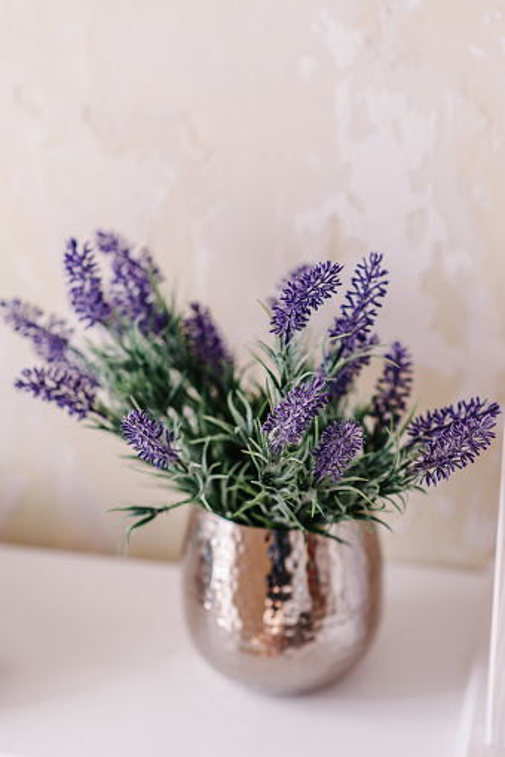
> If I'm looking through this camera, how far away is the vase rim seen at (277, 530)?
1: 1218 mm 2: 422 mm 3: 717 mm
3
> Longest side of the vase rim seen at (277, 530) — how long?
1: 173 mm 2: 106 mm
2
> What depth does the camera see the metallic vase seen at (281, 601) at?
1: 721 mm 2: 1383 mm
1
> What's the actual width across the metallic vase seen at (281, 601)?
1: 111 mm 2: 219 mm 3: 57 mm
1
